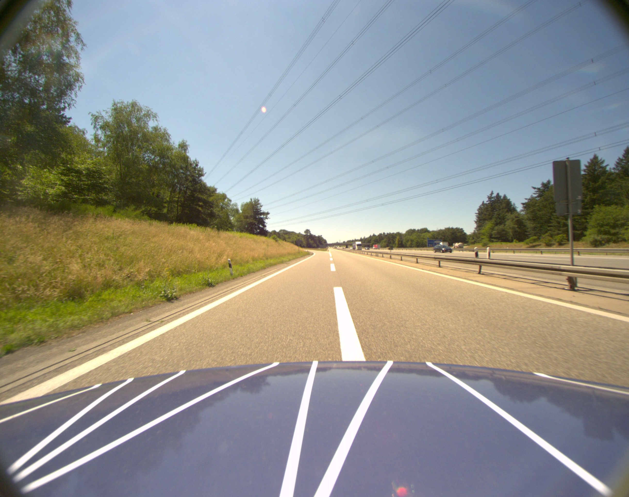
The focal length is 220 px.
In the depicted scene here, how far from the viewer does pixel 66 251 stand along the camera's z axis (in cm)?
731

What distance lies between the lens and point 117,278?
302 inches

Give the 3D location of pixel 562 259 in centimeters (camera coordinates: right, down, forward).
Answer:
(2028, 73, 1814)

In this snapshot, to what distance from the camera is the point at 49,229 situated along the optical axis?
839cm

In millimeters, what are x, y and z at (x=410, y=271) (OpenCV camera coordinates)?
(5770, 1265, 13410)

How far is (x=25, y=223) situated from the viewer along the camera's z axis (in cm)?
792

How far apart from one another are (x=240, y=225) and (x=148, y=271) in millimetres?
45087

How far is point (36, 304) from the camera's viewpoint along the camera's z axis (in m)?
5.23

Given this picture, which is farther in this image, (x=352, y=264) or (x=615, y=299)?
(x=352, y=264)

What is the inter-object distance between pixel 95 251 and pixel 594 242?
285 ft

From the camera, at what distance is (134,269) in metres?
8.40

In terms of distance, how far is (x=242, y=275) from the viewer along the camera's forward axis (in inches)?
504

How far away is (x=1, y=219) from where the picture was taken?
286 inches

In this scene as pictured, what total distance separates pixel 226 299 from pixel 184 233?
12044mm

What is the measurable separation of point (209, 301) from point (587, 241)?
83.6m

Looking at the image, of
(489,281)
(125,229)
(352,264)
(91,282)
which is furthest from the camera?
(352,264)

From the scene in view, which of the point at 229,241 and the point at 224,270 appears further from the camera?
the point at 229,241

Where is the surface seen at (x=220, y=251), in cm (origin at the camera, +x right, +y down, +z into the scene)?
(-718, 6, 1672)

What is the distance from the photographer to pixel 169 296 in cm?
683

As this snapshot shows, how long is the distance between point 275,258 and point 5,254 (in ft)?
73.2

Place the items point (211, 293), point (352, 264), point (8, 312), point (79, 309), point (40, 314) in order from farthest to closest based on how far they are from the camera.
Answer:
point (352, 264) > point (211, 293) > point (79, 309) > point (40, 314) > point (8, 312)

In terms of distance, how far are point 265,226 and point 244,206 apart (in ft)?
35.6
